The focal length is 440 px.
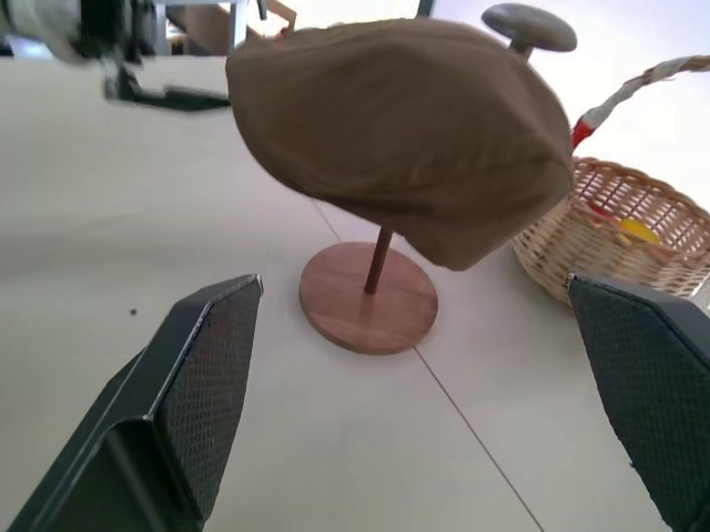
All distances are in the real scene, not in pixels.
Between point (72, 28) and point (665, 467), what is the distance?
1.250 ft

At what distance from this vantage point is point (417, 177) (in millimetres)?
254

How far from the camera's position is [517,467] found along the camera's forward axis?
1.119ft

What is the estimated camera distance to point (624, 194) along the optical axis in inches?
22.11

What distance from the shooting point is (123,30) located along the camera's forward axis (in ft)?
0.99

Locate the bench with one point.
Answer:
(134, 255)

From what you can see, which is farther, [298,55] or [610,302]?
[298,55]

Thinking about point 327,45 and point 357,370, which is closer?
point 327,45

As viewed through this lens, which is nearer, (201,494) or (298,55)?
(201,494)

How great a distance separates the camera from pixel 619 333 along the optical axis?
8.2cm

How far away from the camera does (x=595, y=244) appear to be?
17.15 inches

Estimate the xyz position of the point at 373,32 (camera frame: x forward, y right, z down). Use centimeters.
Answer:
(27.4, 1.5, -14.7)

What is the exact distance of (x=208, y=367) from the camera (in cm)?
7.2

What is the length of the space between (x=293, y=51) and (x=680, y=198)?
504 millimetres

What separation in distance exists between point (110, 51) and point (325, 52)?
0.16 meters

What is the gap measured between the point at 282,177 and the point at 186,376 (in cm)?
22.2

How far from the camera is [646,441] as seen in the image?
0.244ft

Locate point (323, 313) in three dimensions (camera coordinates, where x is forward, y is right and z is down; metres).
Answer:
(0.411, -0.025, 0.045)
